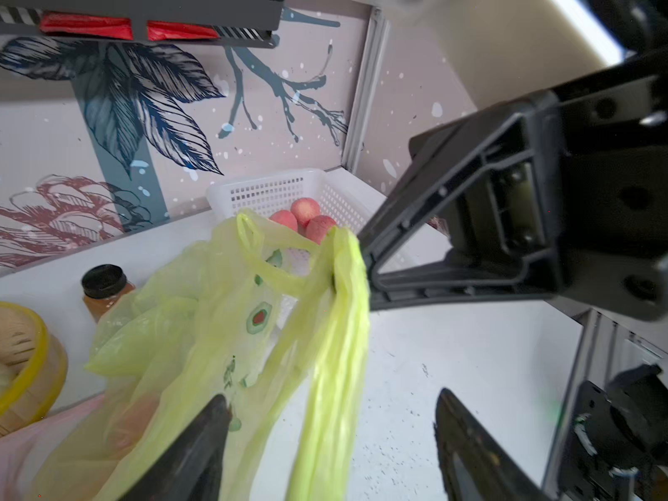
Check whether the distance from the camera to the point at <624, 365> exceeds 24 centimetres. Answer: yes
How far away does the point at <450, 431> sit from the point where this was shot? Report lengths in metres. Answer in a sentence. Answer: The range from the camera to the point at <450, 431> is 0.086 metres.
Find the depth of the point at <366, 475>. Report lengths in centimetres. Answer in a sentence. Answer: The camera is separated from the point at <366, 475> by 33.8 centimetres.
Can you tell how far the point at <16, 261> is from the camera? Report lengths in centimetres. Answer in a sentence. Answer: The distance between the lens and the point at <16, 261> is 46.0 centimetres.
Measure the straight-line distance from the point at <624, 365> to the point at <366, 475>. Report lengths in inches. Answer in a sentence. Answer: The Euclidean distance from the point at <624, 365> to the point at <366, 475> measures 21.3 inches.
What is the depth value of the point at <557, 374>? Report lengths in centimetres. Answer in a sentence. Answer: The point at <557, 374> has a depth from the camera of 49.6 centimetres.
